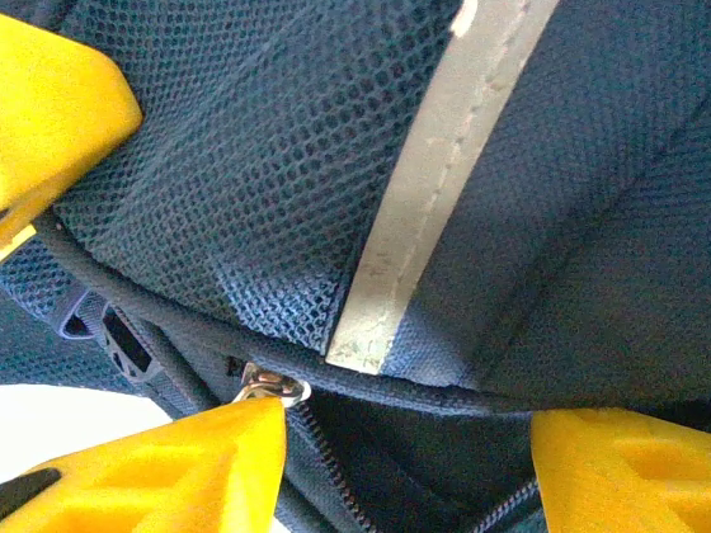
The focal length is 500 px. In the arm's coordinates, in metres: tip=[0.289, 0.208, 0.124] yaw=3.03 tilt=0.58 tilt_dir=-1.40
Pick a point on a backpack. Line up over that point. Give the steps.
Backpack: pixel (472, 221)
Going straight down, the gripper lands at: (414, 407)
Error right in the picture ~ 0.014 m
Error up in the picture ~ 0.036 m
Picture right, in the arm's axes = (cos(yaw), sin(yaw)) = (cos(3.03), sin(3.03)) = (-0.994, 0.111)
Picture up, in the arm's axes = (-sin(yaw), cos(yaw)) = (-0.111, -0.994)
Move = error right * picture right + error up * picture up = 0.014 * (-0.994, 0.111) + 0.036 * (-0.111, -0.994) = (-0.018, -0.034) m
New position = tip + move = (0.289, 0.208) + (-0.018, -0.034) = (0.271, 0.174) m
Distance to move = sqrt((-0.018)**2 + (-0.034)**2) = 0.038 m
Lined up before moving (within 0.02 m)? 0.038 >= 0.02, so no
